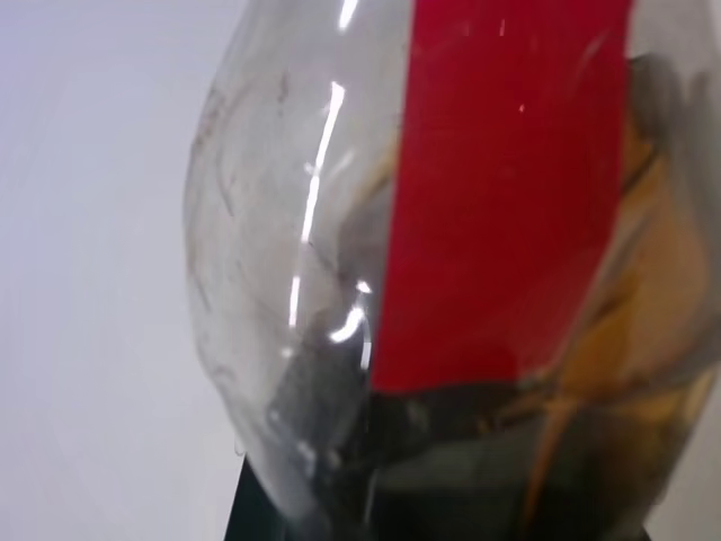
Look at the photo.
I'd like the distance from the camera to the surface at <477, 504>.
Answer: 6.5 cm.
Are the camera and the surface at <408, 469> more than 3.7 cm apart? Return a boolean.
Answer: True
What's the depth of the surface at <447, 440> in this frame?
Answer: 7.0 cm.
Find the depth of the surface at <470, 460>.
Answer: 6.9 cm.
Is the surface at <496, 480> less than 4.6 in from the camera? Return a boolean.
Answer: True
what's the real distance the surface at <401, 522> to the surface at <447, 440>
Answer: 1.4 cm.
